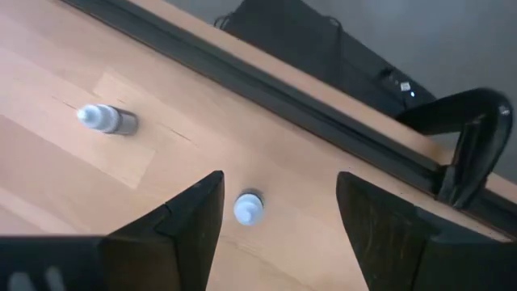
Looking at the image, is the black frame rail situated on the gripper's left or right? right
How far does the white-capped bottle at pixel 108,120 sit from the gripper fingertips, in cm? 12.1 cm
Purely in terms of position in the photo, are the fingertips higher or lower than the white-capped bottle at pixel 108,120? lower
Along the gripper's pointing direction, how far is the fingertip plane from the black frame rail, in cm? 6.0 cm
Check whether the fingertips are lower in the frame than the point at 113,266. no
